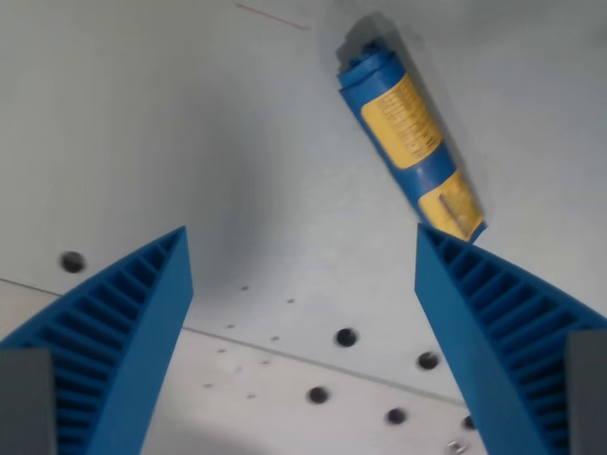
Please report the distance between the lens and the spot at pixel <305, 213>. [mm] 401 mm
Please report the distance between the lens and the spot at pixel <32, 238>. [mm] 406 mm
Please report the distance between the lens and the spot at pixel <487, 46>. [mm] 352 mm
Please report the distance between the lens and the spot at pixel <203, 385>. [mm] 463 mm
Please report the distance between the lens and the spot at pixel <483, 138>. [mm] 377 mm
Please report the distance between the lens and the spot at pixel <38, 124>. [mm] 370 mm
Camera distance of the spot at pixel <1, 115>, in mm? 367 mm
